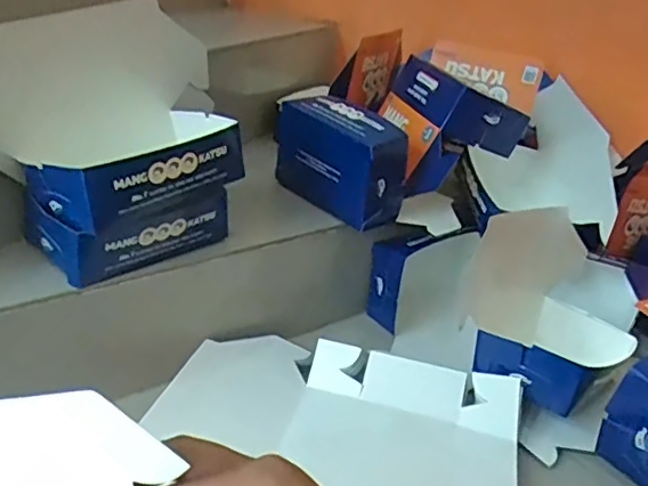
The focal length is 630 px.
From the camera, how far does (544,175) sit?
0.843m

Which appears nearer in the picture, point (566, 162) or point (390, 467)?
point (390, 467)

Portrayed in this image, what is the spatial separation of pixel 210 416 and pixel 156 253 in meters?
0.190

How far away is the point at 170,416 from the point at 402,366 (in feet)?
0.826

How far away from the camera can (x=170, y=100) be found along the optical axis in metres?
0.679

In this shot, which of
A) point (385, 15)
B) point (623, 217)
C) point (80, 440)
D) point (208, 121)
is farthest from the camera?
point (385, 15)

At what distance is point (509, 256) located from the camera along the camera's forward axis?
74.6 centimetres

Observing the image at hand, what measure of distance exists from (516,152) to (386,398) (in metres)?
0.404

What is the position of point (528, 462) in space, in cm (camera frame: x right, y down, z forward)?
(21.0, 22.5, 64.7)

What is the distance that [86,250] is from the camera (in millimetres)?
557

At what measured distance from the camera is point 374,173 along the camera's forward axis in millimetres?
690

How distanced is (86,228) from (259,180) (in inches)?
12.58

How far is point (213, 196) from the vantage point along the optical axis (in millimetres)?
632

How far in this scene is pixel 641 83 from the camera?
2.393ft

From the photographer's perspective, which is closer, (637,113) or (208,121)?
(208,121)

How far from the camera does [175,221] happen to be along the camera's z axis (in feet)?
1.986

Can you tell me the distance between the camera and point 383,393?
2.219ft

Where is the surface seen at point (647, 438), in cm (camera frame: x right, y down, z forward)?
(30.3, 18.3, 59.3)

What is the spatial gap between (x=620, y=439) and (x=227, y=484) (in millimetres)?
487

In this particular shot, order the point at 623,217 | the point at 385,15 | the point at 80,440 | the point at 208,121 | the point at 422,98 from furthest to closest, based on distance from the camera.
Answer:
the point at 385,15 > the point at 623,217 > the point at 422,98 > the point at 208,121 > the point at 80,440

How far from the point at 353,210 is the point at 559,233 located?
9.68 inches

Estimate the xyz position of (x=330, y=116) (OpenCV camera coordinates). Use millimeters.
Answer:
(7, -144, 724)

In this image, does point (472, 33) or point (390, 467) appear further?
point (472, 33)
